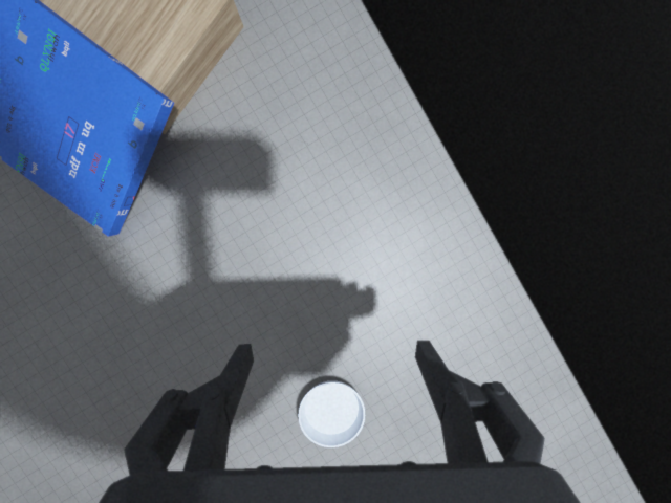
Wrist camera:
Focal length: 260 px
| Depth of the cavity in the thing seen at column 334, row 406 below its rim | 0.8 centimetres |
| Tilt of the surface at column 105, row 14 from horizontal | 0° |
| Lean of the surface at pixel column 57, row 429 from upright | 90° |
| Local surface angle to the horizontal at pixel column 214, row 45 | 90° |
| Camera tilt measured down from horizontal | 87° |
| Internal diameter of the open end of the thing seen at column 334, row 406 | 5.0 centimetres |
